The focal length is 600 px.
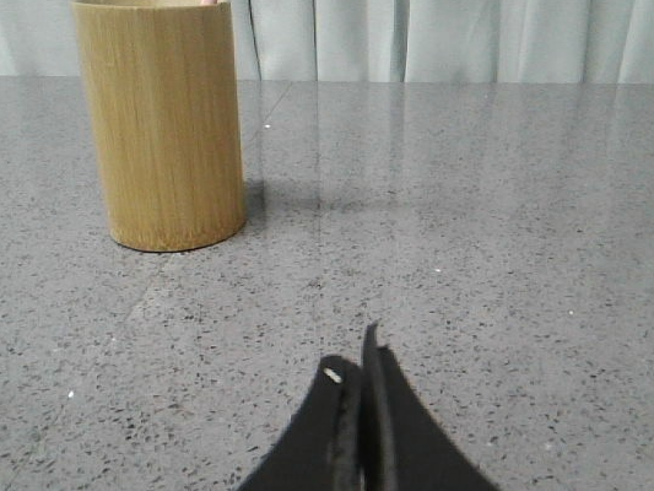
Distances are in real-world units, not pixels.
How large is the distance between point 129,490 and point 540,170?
37.3 centimetres

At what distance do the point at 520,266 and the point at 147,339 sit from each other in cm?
19.4

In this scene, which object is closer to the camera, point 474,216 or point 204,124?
point 204,124

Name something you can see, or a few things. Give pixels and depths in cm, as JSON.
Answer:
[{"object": "bamboo holder", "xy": [161, 123], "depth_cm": 31.3}]

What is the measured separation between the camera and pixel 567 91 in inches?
27.11

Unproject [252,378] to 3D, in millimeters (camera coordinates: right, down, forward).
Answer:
(-30, 54, 247)

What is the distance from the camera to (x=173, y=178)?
327 millimetres

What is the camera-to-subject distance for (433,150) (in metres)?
0.51

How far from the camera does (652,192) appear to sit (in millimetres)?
417

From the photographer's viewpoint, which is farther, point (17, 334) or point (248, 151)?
point (248, 151)

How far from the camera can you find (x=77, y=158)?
0.50 m

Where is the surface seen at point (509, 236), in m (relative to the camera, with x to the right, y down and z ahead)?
(0.110, -0.006, 0.359)

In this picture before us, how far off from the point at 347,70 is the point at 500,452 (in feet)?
2.00

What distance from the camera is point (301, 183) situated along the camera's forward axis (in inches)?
17.39

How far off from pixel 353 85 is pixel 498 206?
38.3 cm

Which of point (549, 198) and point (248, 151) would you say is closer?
point (549, 198)

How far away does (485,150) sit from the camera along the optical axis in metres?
0.51

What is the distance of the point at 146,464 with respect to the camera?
209mm
